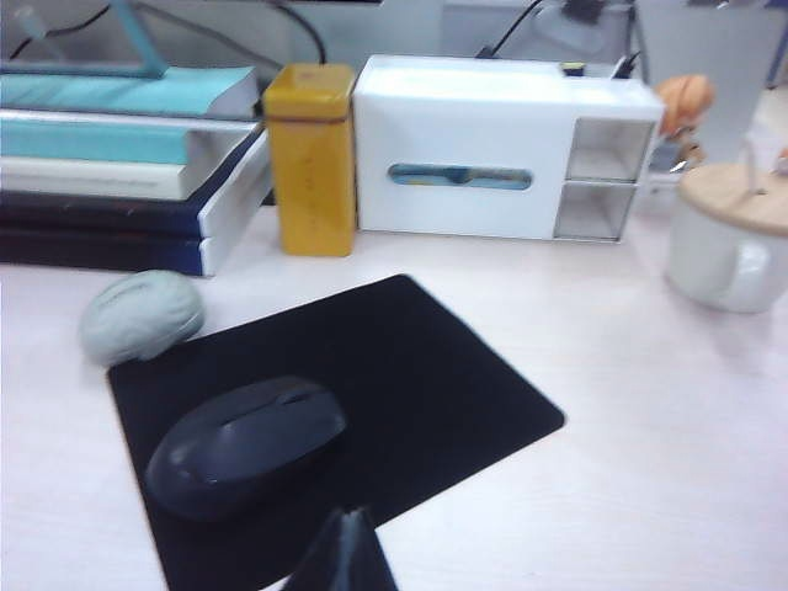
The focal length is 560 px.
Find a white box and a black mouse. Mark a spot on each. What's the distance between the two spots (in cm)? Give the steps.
White box: at (472, 147), depth ~ 45.0 cm
Black mouse: at (230, 452), depth ~ 26.3 cm
Offset in the image plane ~ 23.6 cm
Depth offset = 45.0 - 26.3 = 18.7 cm
Distance = sqrt(offset in the image plane**2 + depth offset**2) = sqrt(23.6**2 + 18.7**2) = 30.1 cm
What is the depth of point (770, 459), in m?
0.306
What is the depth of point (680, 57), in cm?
53.9
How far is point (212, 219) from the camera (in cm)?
43.7
